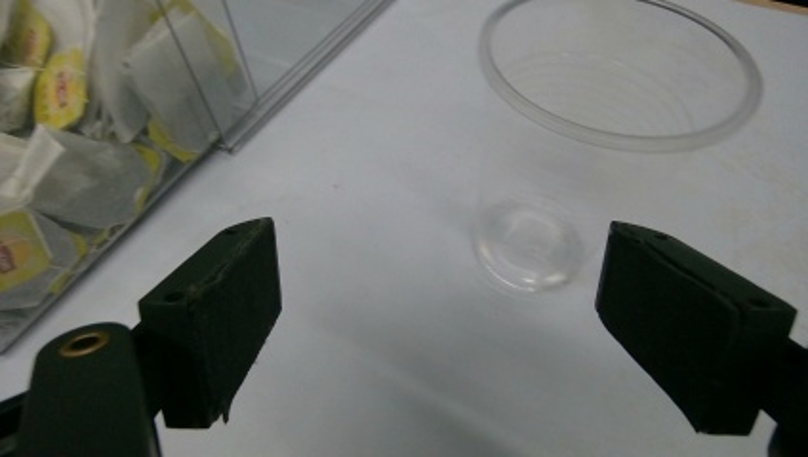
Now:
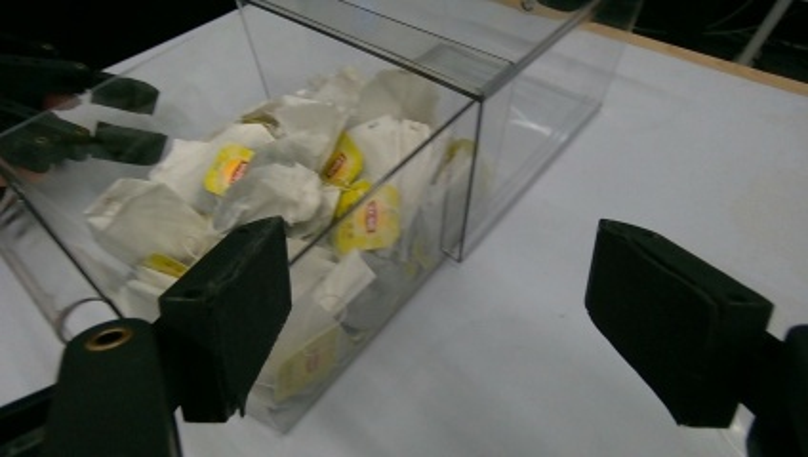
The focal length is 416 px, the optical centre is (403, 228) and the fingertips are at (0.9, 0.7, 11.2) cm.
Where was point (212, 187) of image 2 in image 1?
out of view
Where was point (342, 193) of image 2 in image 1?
[36, 74]
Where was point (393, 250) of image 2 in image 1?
[104, 128]
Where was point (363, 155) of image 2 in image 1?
[50, 24]
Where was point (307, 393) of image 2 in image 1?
[30, 306]
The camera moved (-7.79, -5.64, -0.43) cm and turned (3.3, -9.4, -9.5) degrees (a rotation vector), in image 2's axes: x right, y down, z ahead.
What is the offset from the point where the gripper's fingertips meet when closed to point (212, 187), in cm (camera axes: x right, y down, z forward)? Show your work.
In image 1: out of view, so can't triangulate
Depth ≈ 19.6 cm
Right of the camera = (x − centre x) × depth / focal length = (212 − 403) × 19.6 / 416 = -9.0 cm
Down from the camera = (y − centre y) × depth / focal length = (187 − 228) × 19.6 / 416 = -1.9 cm
Offset = (right, down, depth) − fingertips = (-9.0, -1.9, 19.6) − (0.9, 0.7, 11.2) = (-9.9, -2.6, 8.4) cm
Between the fingers? no
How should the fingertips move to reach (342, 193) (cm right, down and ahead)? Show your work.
In image 1: (36, 74)
Lens distortion: small
Without the rotation = (36, 74) rotated by (-3.3, 9.4, 9.5) degrees = (172, 71)
Disparity in x = 172 − 342 = -170 px
Pixels from centre = 172 − 403 = -231 px
Depth = (focal length × move right − pixels from centre × move ahead) / disparity = (416 × (-7.79) − (-231) × (-0.43)) / (-170) = (-3240.64 − 99.33) / (-170) = -3339.97 / (-170) = 19.6 cm
Right of the camera = (x − centre x) × depth / focal length = (342 − 403) × 19.6 / 416 = -2.9 cm
Down from the camera = (y − centre y) × depth / focal length = (193 − 228) × 19.6 / 416 = -1.6 cm
Offset = (right, down, depth) − fingertips = (-2.9, -1.6, 19.6) − (0.9, 0.7, 11.2) = (-3.8, -2.3, 8.4) cm
Between the fingers? no
